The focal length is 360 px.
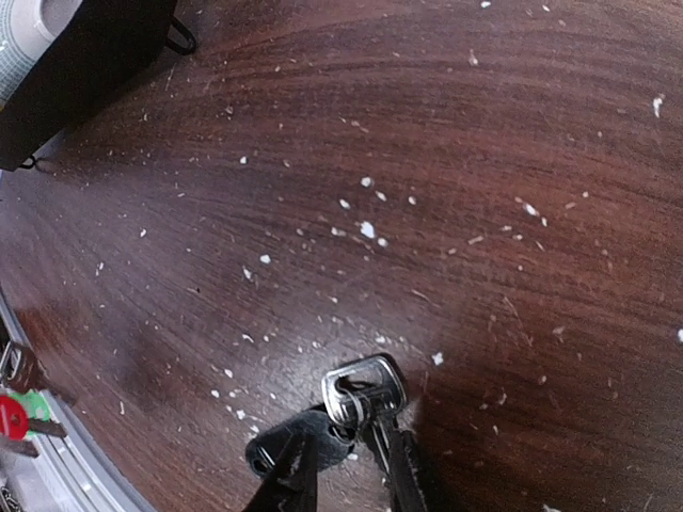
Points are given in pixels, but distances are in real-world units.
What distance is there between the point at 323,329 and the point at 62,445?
0.954ft

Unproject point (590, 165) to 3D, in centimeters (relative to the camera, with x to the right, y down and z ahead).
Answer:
(6.9, -2.5, 8.5)

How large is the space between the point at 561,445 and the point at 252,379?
107mm

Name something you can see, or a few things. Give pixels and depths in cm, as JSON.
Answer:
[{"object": "black-tagged key", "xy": [363, 389], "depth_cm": 10.4}, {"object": "desk", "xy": [480, 213], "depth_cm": 9.8}]

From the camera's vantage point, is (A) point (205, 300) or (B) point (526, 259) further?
(A) point (205, 300)

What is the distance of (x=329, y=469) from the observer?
0.363ft

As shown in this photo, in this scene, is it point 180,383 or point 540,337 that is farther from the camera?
point 180,383

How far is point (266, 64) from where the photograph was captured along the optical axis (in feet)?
0.45

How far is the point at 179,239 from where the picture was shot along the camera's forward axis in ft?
0.49

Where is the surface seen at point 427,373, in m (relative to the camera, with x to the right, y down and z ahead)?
(0.024, 0.035, 0.100)

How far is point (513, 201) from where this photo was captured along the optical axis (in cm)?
9.4

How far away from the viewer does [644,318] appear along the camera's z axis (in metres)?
0.07

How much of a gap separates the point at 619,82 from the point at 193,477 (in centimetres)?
23.0

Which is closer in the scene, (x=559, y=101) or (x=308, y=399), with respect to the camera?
(x=559, y=101)

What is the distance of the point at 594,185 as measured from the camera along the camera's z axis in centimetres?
8.4

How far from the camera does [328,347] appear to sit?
0.12 m

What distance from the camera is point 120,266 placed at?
6.77 inches

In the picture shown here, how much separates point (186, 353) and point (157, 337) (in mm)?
23
